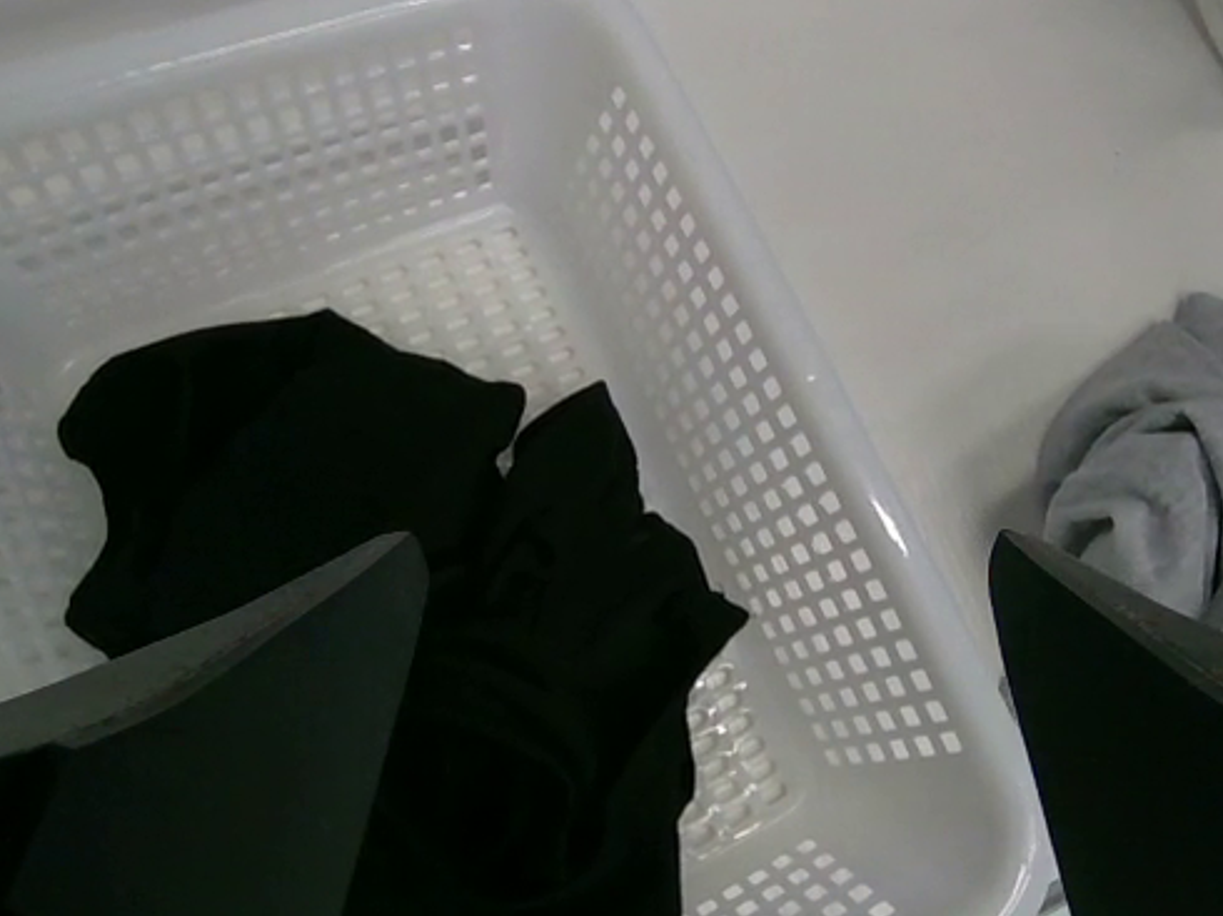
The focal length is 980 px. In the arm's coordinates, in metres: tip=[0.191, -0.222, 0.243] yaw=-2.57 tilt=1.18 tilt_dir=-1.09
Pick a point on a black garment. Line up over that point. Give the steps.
Black garment: pixel (522, 677)
Spot straight below the gripper: (604, 644)
Error right in the picture ≈ -0.026 m
Error up in the picture ≈ -0.012 m
Picture right, in the arm's axes = (cos(yaw), sin(yaw)) = (cos(-2.57), sin(-2.57)) = (-0.841, -0.541)
Picture up, in the arm's axes = (-sin(yaw), cos(yaw)) = (0.541, -0.841)
Move = error right * picture right + error up * picture up = -0.026 * (-0.841, -0.541) + (-0.012) * (0.541, -0.841) = (0.015, 0.024) m
New position = tip + move = (0.191, -0.222) + (0.015, 0.024) = (0.206, -0.198) m
Length of the move = sqrt(0.015^2 + 0.024^2) = 0.028 m
Lined up to begin with (within 0.02 m)? 0.028 >= 0.02, so no
